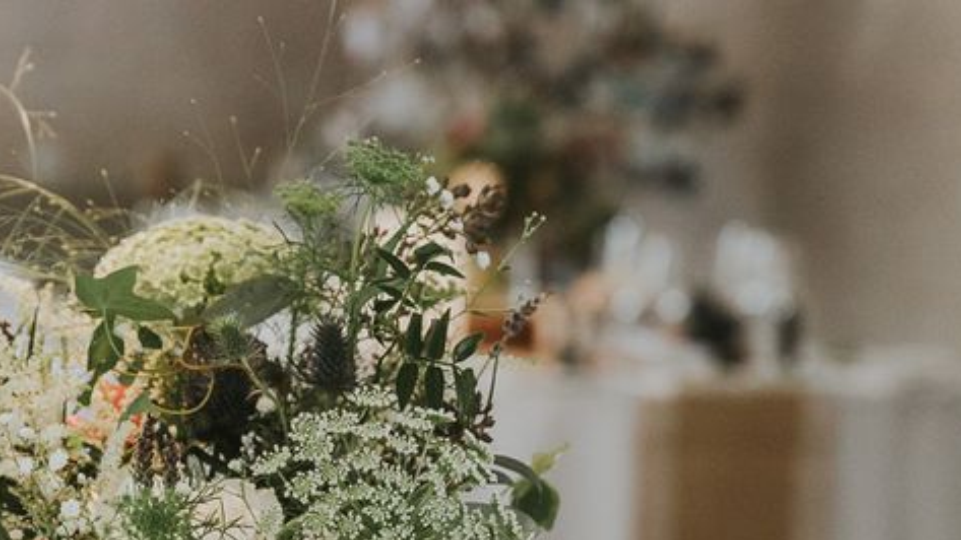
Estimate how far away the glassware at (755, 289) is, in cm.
580.5
